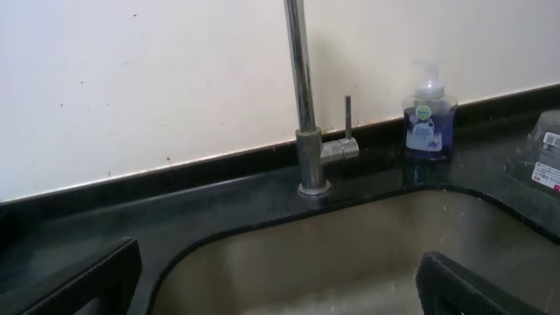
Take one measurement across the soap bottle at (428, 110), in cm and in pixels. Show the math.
Physical size ≈ 16.5 cm
Opposite edges: (424, 158), (434, 62)
Size in the image = √((434 − 424)² + (158 − 62)²) = 97 px
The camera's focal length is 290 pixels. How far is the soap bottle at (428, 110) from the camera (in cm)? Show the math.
Depth = focal length × physical size / size in the image = 290 × 16.5 / 97 = 49.3 cm
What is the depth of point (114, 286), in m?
0.082
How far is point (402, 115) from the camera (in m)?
0.568
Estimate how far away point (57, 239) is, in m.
0.435
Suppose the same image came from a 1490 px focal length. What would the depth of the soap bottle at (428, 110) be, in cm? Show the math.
Depth = focal length × physical size / size in the image = 1490 × 16.5 / 97 = 253.5 cm
